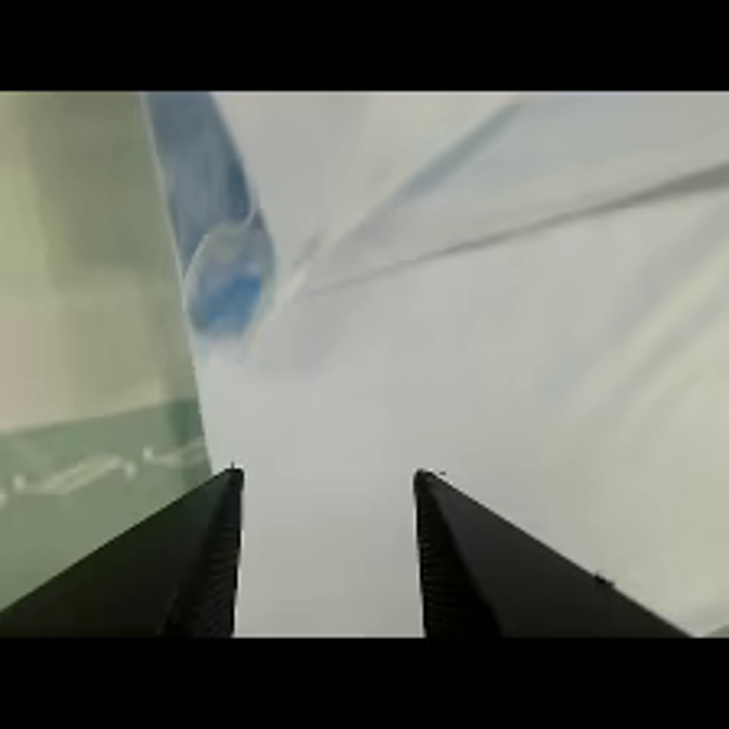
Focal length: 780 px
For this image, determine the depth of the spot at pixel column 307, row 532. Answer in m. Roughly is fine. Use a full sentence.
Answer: Along the camera's viewing axis, the spot at pixel column 307, row 532 is 0.27 m out.
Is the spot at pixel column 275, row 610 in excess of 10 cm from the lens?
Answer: yes
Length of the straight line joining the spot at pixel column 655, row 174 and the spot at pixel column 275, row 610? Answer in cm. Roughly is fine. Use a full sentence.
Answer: The vector from the spot at pixel column 655, row 174 to the spot at pixel column 275, row 610 has a length of 20 cm.
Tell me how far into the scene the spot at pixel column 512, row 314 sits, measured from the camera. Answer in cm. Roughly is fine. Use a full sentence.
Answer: Looking through the camera, the spot at pixel column 512, row 314 is about 27 cm away.
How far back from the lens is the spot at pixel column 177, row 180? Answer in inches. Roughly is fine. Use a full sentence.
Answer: The camera sees the spot at pixel column 177, row 180 at a depth of 8 in.
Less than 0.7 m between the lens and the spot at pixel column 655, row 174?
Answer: yes
